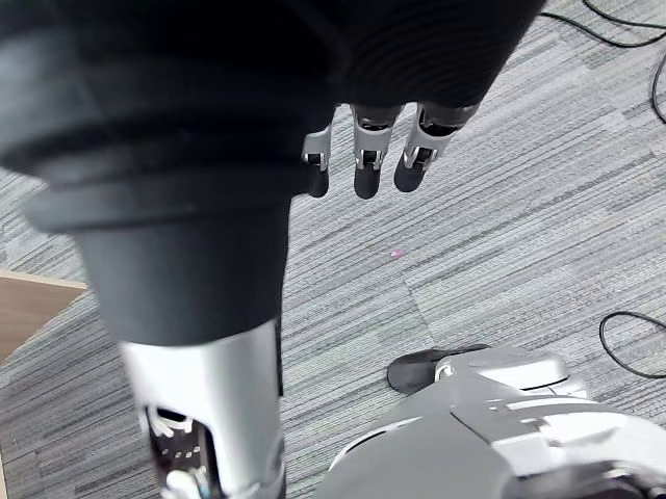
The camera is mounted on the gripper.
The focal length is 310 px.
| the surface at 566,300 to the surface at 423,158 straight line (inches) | 20.5 |
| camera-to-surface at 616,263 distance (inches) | 20.2 |
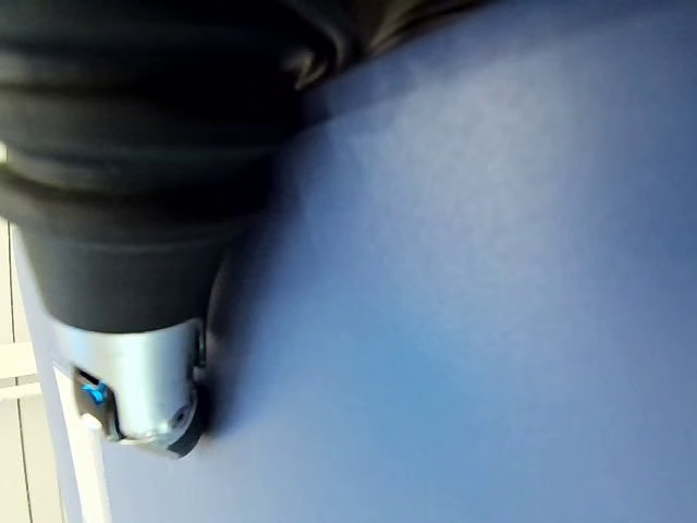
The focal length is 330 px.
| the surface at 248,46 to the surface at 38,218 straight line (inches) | 4.2 |
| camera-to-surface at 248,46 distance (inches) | 2.3 |
